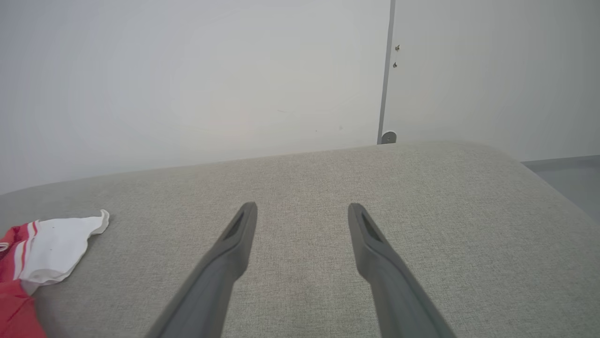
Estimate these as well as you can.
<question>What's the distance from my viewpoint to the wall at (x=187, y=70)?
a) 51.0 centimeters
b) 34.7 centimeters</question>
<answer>a</answer>
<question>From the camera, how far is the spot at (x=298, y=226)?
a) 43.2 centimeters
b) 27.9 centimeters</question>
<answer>b</answer>
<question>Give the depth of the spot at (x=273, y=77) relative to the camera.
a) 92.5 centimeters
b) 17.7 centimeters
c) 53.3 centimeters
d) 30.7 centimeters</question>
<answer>c</answer>
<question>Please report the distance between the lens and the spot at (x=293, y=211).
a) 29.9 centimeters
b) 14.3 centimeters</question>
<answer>a</answer>
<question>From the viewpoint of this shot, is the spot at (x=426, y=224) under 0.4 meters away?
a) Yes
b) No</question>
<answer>a</answer>
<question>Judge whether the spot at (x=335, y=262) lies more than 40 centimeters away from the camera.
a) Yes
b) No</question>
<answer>b</answer>
